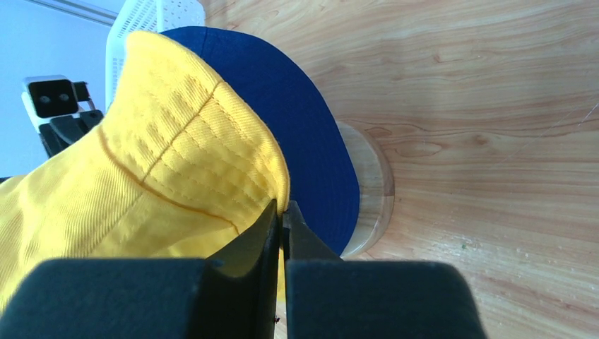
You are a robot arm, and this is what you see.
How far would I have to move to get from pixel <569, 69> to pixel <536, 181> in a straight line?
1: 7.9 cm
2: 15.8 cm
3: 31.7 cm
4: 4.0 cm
1
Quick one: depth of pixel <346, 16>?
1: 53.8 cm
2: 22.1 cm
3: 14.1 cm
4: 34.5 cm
4
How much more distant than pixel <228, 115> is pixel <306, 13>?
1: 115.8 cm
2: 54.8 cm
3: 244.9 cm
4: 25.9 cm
4
